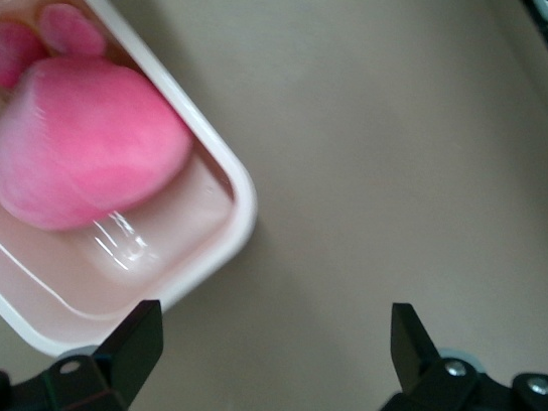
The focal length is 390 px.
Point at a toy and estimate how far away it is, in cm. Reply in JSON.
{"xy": [83, 144], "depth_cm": 32.4}
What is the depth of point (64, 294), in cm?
38.4
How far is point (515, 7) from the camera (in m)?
0.493
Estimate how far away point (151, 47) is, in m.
0.463
